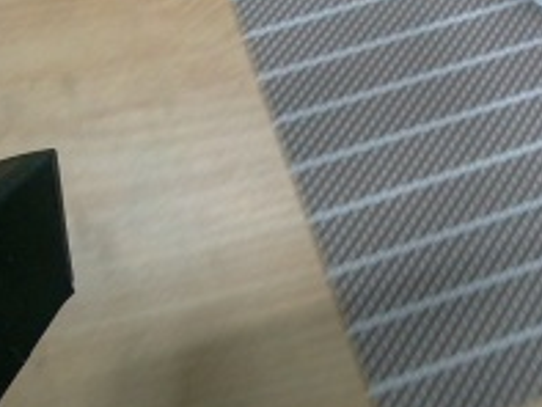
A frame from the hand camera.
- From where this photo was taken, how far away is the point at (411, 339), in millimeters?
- Approx. 128 mm.
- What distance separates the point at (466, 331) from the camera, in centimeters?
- Approx. 12.7 cm.
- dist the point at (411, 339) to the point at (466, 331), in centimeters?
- Approx. 1.2 cm.
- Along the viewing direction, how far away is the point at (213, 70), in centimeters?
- Approx. 15.0 cm.
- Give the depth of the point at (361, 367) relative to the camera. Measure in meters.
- Approx. 0.127 m.
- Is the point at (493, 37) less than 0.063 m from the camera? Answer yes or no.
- No.
